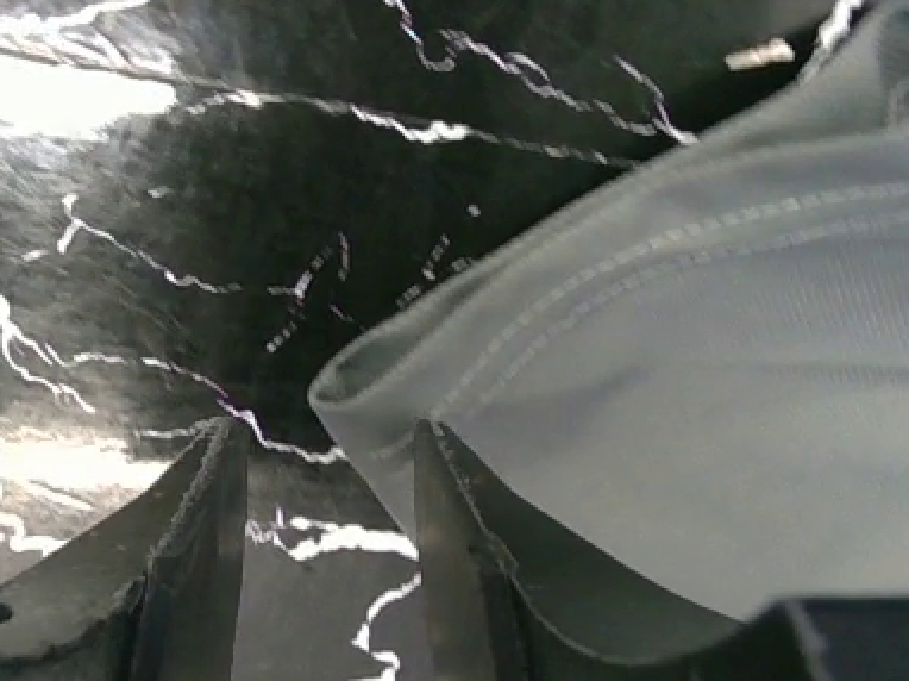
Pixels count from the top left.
Please estimate how far the grey cloth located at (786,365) lies ahead of the gripper tips along its pointing axis.
0.019 metres in the pointing direction.
Tell me whether the grey cloth sits left of the fingers.
No.
